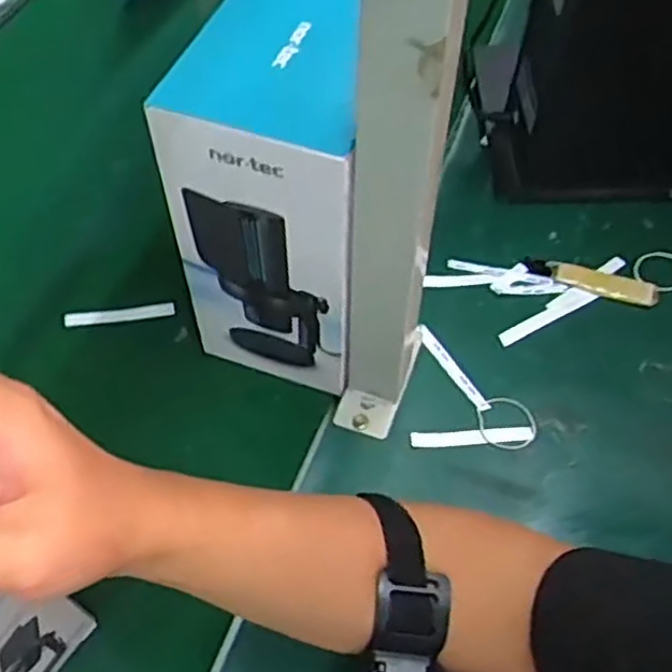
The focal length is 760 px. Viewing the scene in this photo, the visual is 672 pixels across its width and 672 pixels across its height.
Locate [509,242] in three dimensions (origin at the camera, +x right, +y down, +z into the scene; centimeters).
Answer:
(15.2, -8.2, 67.1)

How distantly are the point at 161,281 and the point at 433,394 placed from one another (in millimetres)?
229

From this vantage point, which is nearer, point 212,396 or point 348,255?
point 348,255

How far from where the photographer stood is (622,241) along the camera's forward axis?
0.715 meters

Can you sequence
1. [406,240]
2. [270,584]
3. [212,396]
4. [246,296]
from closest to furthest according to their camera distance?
[270,584], [406,240], [246,296], [212,396]

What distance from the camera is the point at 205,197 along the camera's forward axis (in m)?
0.447

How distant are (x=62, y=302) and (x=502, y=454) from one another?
1.199ft

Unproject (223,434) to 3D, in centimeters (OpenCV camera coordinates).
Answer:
(-9.2, 8.1, 62.2)

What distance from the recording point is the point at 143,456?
2.088 feet

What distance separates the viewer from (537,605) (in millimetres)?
387

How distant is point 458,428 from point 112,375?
28.0 cm

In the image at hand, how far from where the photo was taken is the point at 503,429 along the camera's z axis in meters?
0.547

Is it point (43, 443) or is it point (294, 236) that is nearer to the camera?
point (43, 443)

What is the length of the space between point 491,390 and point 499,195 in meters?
0.216

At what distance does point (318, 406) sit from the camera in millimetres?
583

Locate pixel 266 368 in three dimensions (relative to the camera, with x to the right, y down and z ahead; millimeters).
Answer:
(-53, 25, 580)

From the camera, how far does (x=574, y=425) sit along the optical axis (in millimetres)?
552

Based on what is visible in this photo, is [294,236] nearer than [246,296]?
Yes

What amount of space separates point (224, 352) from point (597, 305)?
0.311 meters

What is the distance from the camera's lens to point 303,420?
1.951 feet

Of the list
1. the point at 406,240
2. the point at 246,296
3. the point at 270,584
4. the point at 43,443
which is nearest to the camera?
the point at 43,443

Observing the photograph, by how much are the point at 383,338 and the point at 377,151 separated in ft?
0.511

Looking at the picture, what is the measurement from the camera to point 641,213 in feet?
2.123
